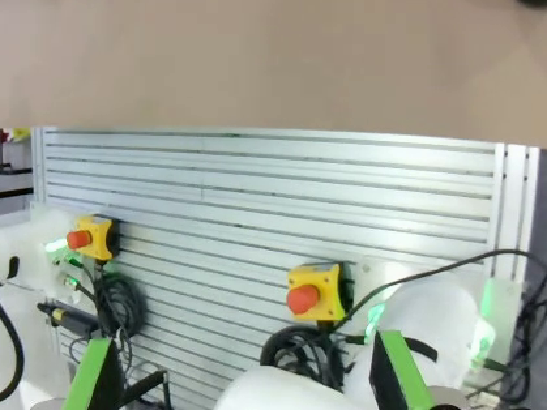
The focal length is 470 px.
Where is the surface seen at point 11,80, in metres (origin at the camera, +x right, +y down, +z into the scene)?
(-0.529, -0.257, 0.839)

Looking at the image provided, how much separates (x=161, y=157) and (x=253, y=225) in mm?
224

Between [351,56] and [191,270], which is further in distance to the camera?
[191,270]

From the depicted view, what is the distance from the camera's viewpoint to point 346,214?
698 millimetres

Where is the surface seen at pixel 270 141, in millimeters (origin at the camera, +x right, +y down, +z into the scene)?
(-4, -99, 741)

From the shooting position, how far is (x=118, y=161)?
0.91 m

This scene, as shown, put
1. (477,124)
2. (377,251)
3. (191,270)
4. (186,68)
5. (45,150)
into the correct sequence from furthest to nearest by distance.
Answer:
(45,150) > (191,270) > (377,251) > (186,68) > (477,124)

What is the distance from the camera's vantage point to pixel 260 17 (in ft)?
1.85

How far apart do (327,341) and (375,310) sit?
0.10 m

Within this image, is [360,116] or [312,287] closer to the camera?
[360,116]

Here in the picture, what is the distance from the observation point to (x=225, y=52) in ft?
1.95

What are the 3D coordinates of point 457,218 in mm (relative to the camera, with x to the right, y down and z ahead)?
(252, 18, 617)

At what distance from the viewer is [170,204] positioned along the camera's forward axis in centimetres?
86.0

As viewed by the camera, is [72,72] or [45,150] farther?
[45,150]

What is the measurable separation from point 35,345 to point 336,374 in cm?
94.3

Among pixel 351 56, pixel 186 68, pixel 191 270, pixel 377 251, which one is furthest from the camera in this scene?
pixel 191 270

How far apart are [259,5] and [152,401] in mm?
829

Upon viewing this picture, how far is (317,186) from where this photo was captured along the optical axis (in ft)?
2.34

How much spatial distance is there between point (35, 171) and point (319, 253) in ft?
2.44

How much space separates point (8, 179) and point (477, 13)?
256.0cm

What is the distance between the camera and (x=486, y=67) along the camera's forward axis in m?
0.45

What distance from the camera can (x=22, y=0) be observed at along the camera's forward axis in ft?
2.58

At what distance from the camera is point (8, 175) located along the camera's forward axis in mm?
2331
